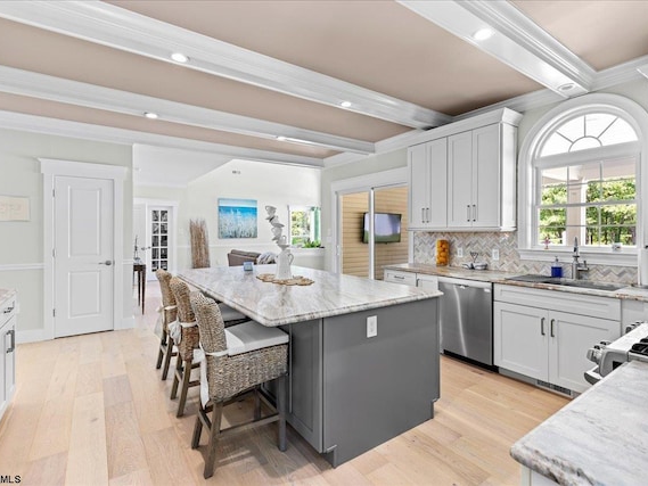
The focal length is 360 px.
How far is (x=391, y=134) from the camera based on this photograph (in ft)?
16.3

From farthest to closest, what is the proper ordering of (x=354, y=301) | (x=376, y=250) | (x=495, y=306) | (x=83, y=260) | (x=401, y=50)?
(x=376, y=250) > (x=83, y=260) > (x=495, y=306) > (x=401, y=50) > (x=354, y=301)

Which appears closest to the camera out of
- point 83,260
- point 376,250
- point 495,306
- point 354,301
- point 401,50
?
point 354,301

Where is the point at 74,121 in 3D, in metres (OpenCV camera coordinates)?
(-2.92, -1.43, 4.31)

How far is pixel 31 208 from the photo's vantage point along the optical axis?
429cm

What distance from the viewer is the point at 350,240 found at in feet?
20.9

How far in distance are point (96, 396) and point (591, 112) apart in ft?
15.8

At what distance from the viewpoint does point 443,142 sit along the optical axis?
12.9ft

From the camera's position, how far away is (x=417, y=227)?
4325 mm

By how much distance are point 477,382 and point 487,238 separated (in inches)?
61.5

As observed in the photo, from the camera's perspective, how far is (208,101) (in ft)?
12.0

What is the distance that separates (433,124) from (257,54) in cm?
226

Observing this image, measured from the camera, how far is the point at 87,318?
15.2ft

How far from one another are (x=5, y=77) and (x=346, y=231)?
468cm

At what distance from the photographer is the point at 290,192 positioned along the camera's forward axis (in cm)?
1027

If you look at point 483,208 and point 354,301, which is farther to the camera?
point 483,208

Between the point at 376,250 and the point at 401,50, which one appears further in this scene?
the point at 376,250

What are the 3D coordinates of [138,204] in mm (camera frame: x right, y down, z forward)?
(-4550, -951, 8998)

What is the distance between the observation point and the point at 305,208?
10.5 m

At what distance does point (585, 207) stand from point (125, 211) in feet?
17.3

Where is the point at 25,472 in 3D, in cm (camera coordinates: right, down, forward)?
(-162, 125, 200)

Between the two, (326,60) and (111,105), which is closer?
(326,60)

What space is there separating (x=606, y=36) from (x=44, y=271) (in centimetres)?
585
